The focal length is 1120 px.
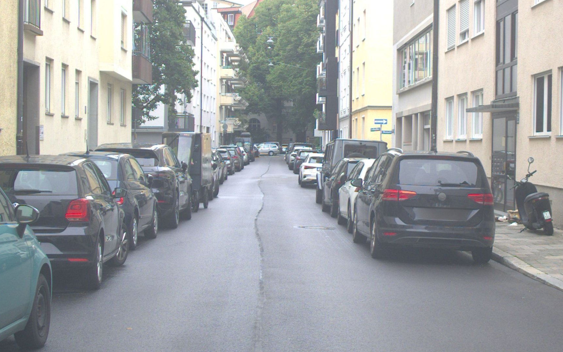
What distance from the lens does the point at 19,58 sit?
25617 mm

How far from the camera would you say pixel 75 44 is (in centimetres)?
3301

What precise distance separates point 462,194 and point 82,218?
625cm

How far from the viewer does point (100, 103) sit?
39203 mm

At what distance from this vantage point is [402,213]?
15948 mm

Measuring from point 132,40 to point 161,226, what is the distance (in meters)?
25.7

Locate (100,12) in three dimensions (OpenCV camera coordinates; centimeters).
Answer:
(-610, -546, 3750)

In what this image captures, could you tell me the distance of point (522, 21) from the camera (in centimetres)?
2581

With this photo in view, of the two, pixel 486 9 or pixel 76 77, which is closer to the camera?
pixel 486 9

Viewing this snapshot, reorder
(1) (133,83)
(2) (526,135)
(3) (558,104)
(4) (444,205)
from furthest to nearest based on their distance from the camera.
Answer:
(1) (133,83), (2) (526,135), (3) (558,104), (4) (444,205)

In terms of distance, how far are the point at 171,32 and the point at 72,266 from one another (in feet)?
133

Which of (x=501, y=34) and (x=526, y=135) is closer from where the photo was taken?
(x=526, y=135)

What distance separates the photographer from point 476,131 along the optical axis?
3204cm

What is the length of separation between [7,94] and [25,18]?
8.08 ft

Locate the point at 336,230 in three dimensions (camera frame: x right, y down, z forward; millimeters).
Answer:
(1096, 1079, 22363)

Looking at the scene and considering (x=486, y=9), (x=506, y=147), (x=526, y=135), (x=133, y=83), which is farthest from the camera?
(x=133, y=83)

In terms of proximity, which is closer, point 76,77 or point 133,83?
point 76,77

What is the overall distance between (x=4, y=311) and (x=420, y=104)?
124 feet

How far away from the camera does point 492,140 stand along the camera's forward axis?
29153 millimetres

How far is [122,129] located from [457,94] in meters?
14.5

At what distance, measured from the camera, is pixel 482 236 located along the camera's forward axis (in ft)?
51.7

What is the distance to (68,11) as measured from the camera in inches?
1251

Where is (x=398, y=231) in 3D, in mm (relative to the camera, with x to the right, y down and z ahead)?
(1653, 776, 15816)
